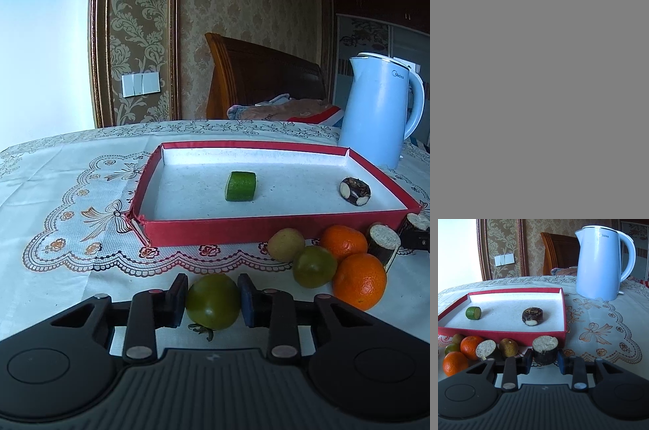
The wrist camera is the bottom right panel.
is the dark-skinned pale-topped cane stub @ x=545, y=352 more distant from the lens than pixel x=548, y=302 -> no
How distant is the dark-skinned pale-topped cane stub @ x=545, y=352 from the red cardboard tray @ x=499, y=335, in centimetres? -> 9 centimetres
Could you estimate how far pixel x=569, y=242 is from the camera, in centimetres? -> 117 centimetres
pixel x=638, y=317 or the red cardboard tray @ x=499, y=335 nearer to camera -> the red cardboard tray @ x=499, y=335
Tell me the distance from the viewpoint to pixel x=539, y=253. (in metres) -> 1.11 metres
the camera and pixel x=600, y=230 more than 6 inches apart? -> yes
